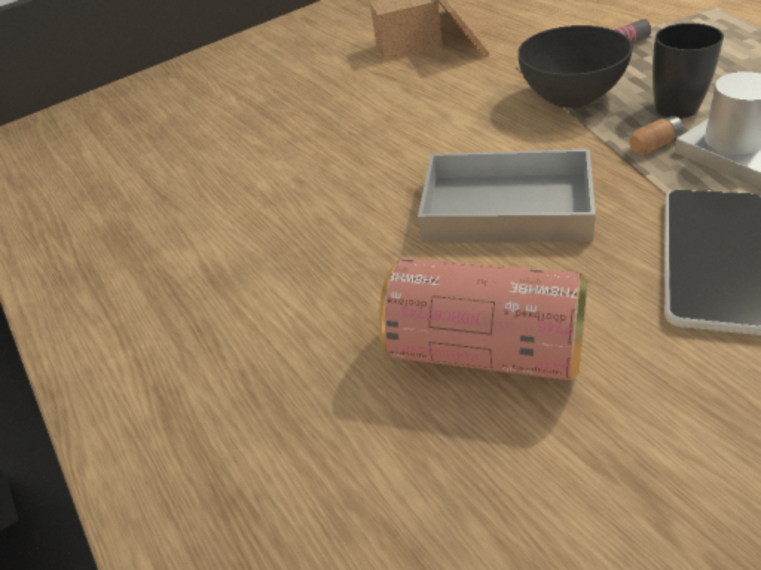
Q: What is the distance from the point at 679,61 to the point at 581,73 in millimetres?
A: 80
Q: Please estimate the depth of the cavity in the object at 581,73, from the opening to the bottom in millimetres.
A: 47
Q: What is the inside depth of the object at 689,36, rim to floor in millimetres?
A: 65
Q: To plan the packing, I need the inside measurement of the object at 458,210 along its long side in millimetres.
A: 126
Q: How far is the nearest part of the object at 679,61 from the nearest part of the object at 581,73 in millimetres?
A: 19
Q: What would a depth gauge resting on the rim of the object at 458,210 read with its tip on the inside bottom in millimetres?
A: 24
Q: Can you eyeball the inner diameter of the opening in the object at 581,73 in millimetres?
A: 100
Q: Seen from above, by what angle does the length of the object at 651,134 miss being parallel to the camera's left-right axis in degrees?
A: 27
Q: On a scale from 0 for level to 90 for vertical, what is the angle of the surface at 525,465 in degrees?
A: 0
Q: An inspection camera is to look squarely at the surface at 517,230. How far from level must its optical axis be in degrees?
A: 0
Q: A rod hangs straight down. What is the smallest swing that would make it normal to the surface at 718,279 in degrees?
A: 0
